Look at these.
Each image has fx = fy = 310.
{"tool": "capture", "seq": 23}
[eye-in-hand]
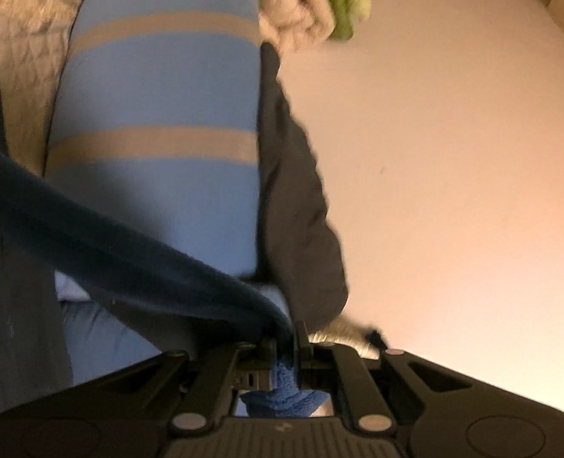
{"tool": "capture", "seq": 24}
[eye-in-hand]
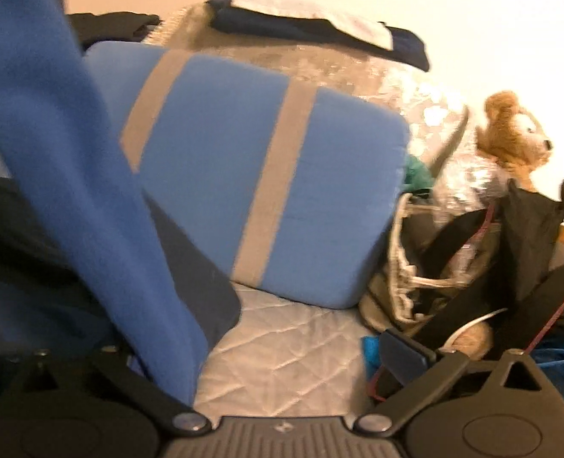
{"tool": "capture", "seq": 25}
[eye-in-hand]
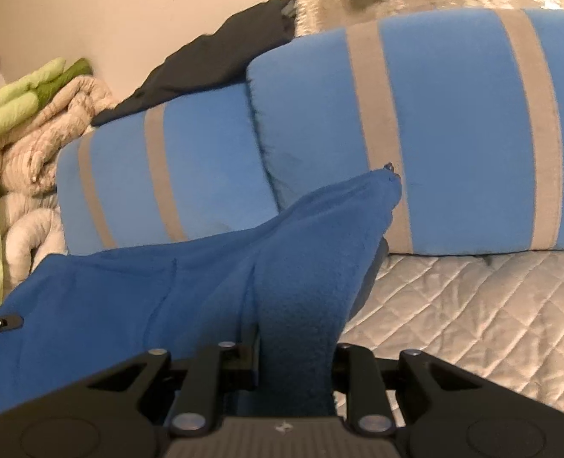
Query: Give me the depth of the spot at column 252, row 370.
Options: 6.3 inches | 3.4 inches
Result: 3.4 inches
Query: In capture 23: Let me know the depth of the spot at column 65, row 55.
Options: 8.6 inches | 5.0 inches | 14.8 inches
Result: 14.8 inches
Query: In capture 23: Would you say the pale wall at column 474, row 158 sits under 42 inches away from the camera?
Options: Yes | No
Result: Yes
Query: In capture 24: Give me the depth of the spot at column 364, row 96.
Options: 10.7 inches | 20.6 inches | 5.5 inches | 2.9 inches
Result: 20.6 inches
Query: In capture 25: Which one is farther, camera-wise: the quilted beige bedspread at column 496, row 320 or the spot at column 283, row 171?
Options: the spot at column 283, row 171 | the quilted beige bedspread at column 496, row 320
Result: the spot at column 283, row 171
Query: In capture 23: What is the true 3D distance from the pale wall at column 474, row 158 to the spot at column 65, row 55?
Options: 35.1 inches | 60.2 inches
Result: 35.1 inches
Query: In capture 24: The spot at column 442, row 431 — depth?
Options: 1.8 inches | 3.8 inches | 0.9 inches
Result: 1.8 inches
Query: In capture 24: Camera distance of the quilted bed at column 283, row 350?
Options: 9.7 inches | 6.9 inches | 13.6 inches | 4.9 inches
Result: 13.6 inches
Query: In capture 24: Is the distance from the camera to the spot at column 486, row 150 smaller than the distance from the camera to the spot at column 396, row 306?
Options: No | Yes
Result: No
